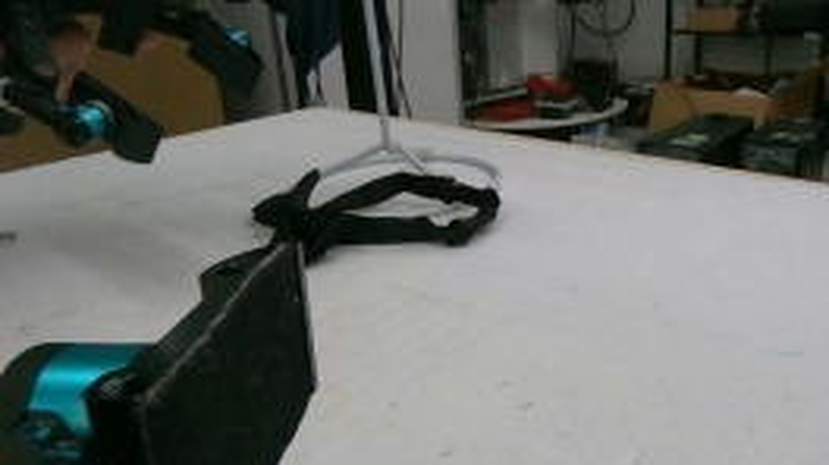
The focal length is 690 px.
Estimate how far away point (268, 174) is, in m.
0.500
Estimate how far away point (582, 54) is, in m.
3.609
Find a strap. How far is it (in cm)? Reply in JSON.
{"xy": [321, 227], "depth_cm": 34.4}
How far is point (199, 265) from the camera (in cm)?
34.8
